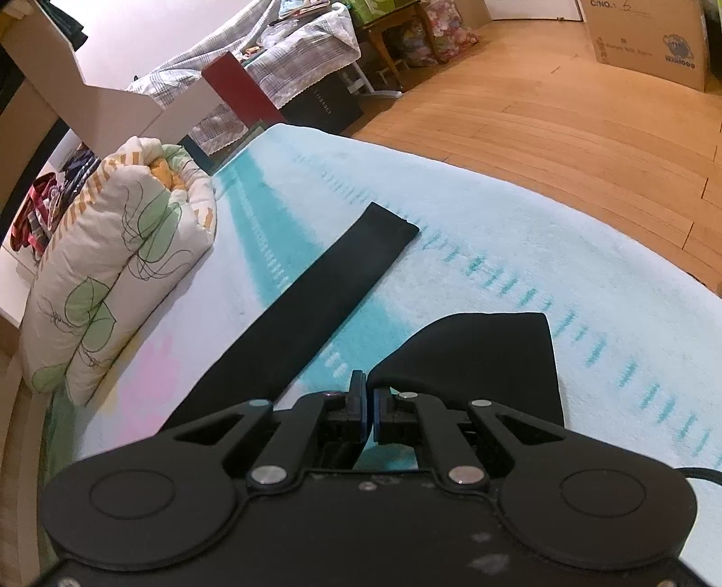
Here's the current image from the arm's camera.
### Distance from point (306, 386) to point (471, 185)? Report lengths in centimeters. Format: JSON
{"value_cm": 26.1}

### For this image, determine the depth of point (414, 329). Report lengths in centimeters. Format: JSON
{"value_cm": 27.1}

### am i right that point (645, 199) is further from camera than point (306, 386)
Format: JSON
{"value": true}

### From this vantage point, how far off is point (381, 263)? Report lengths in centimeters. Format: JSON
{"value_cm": 32.7}

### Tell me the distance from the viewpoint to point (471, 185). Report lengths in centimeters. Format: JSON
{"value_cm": 32.7}

